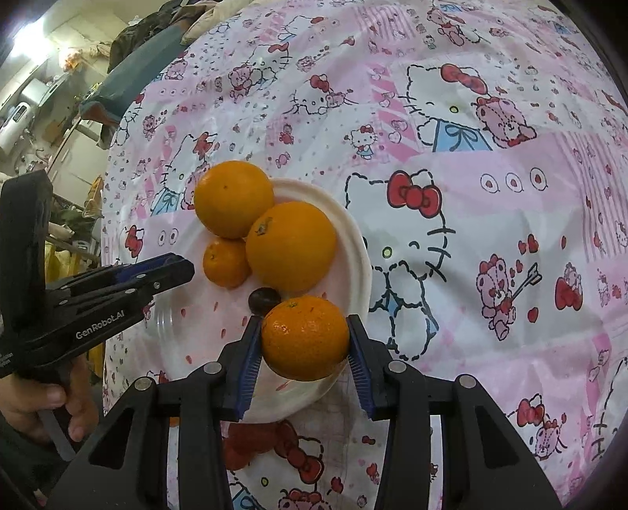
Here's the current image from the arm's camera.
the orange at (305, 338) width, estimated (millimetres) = 38
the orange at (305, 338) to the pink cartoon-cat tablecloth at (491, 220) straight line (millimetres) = 135
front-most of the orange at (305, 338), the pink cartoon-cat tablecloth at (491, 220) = orange
